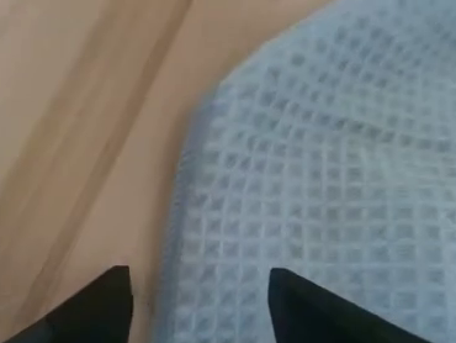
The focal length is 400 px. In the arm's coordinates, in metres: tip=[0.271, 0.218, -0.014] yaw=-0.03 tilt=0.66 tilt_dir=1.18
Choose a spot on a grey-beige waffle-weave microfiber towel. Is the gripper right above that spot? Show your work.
Grey-beige waffle-weave microfiber towel: at (370, 175)
Going straight down, the gripper lands at: (205, 291)
Offset right in the image ≈ 0.058 m
Offset up in the image ≈ 0.040 m
Image right, in the arm's axes = (cos(yaw), sin(yaw)) = (cos(-0.03), sin(-0.03)) = (1.000, -0.030)
Image up, in the arm's axes = (-sin(yaw), cos(yaw)) = (0.030, 1.000)
Move = offset right × image right + offset up × image up = 0.058 × (1.000, -0.030) + 0.040 × (0.030, 1.000) = (0.059, 0.038) m
New position = tip + move = (0.271, 0.218) + (0.059, 0.038) = (0.330, 0.256) m
Length of the move = √(0.059² + 0.038²) = 0.070 m
Lined up (within 0.02 m)? 0.070 ≥ 0.02, so no
